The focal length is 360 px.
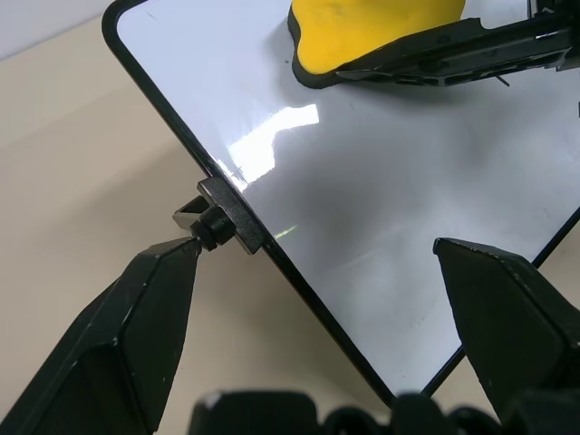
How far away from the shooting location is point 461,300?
0.092 meters

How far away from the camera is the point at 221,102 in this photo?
0.135 m

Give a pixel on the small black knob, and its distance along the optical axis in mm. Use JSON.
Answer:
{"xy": [212, 222], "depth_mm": 118}

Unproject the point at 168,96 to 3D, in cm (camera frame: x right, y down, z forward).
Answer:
(-4.4, -4.5, 13.0)

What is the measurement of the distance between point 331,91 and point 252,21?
0.043m

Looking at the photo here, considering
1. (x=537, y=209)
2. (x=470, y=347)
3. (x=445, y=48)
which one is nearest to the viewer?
(x=470, y=347)

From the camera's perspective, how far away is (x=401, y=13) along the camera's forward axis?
14.0 cm

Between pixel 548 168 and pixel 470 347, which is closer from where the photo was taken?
pixel 470 347

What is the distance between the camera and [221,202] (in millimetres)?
121

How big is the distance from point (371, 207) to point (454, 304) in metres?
0.058

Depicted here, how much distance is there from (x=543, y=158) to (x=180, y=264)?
0.171 meters

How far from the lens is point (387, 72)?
0.429 feet

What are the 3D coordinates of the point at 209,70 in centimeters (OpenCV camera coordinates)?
(-3.1, -5.7, 13.6)

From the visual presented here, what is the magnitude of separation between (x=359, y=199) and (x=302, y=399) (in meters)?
0.099

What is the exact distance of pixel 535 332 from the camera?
6.5 centimetres

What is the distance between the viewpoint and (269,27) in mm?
147

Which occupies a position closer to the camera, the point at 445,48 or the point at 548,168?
the point at 445,48

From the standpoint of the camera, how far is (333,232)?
0.454 feet
